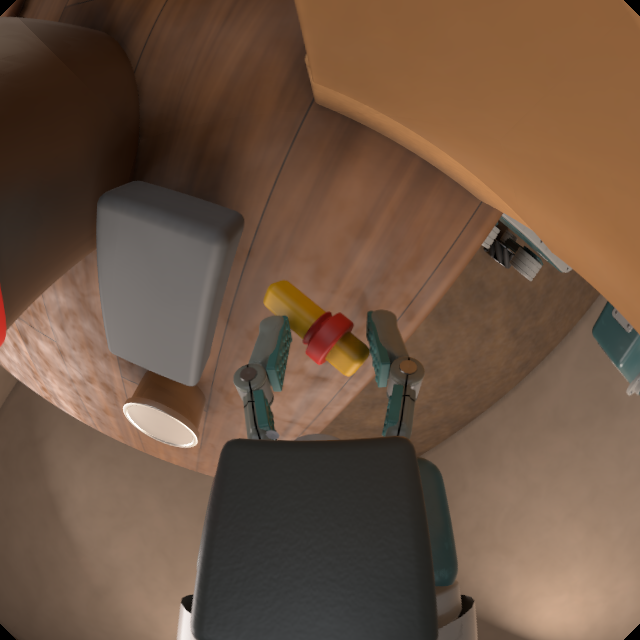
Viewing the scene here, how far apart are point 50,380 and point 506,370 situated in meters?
2.117

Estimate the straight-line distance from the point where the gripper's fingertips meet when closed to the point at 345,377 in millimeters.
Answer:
173

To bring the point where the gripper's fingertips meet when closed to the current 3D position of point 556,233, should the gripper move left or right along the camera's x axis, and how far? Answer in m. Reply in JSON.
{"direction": "right", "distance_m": 0.072}

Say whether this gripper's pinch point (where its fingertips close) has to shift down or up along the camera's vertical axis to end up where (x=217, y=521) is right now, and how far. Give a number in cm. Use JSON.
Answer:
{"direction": "down", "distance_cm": 1.9}

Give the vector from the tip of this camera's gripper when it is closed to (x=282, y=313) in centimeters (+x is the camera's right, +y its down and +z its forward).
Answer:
(-2.2, -1.2, 0.9)

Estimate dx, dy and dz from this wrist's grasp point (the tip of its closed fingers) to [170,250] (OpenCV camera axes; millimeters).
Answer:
(-83, -45, 2)

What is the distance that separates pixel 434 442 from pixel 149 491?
91.20 inches

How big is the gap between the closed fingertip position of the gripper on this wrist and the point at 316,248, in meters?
0.096

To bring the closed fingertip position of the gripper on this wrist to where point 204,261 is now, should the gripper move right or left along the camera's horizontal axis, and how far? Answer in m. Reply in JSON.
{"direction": "left", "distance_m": 0.063}

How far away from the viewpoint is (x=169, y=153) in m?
0.143

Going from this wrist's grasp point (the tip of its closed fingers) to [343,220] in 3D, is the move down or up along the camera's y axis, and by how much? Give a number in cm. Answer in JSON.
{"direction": "up", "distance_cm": 7.9}

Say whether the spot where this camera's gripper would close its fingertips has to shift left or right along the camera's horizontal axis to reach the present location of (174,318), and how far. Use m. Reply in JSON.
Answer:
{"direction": "left", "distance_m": 0.095}

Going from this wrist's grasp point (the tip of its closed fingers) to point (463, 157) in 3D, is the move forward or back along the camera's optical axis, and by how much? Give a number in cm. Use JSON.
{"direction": "back", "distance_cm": 5.7}

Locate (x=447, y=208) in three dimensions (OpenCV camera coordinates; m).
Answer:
(0.094, -0.082, 0.168)

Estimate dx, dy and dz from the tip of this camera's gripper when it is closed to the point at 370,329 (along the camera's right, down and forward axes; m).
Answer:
(0.019, -0.004, -0.002)

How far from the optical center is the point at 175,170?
0.498 ft

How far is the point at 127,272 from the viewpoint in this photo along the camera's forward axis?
0.423ft

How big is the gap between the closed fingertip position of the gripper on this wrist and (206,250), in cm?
7.5

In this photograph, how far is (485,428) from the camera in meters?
1.659

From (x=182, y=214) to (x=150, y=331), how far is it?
0.087 meters
